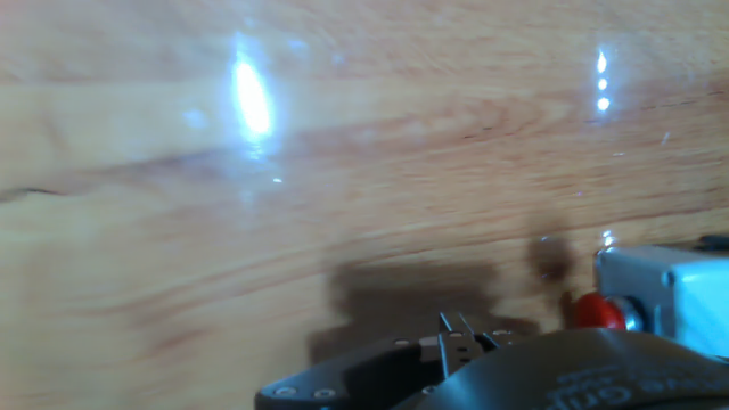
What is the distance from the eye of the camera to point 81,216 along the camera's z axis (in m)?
0.268

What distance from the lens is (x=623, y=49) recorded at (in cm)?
30.3

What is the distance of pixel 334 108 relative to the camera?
281 millimetres

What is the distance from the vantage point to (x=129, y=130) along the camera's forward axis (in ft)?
0.877

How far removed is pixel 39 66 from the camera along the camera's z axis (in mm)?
258

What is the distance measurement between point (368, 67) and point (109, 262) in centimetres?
17.2

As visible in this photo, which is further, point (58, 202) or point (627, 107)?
point (627, 107)

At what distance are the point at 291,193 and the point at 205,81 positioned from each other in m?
0.073

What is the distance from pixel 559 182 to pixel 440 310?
10.3 cm

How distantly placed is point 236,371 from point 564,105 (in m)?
0.240

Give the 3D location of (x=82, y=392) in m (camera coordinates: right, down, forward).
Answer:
(-0.154, 0.099, 0.275)

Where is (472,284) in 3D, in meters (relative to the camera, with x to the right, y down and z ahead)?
(0.059, 0.045, 0.301)

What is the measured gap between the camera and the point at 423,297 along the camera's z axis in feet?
0.976

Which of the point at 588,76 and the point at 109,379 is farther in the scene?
the point at 588,76

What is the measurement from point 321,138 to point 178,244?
9.5 cm

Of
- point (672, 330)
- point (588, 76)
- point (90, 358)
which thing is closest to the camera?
point (672, 330)

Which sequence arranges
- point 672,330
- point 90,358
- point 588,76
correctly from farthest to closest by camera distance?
point 588,76
point 90,358
point 672,330

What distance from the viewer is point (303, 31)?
27.5 centimetres

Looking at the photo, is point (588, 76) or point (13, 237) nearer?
point (13, 237)

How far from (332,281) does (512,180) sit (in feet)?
0.391

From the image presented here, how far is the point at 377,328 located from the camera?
0.295 metres

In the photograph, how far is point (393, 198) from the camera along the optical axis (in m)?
0.290

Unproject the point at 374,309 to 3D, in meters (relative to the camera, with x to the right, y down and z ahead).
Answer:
(0.001, 0.058, 0.294)
